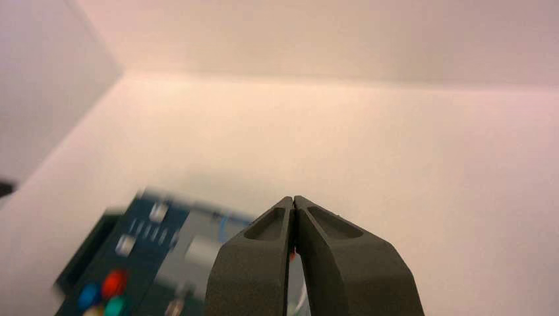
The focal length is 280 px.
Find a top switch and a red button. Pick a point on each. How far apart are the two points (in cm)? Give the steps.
Top switch: at (159, 207), depth ~ 41.9 cm
Red button: at (115, 281), depth ~ 35.7 cm
Offset in the image plane ~ 9.0 cm
Depth offset = 41.9 - 35.7 = 6.2 cm
Total distance = sqrt(offset in the image plane**2 + depth offset**2) = sqrt(9.0**2 + 6.2**2) = 10.9 cm
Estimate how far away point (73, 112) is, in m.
0.733
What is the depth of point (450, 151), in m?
0.458
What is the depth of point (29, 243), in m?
0.542
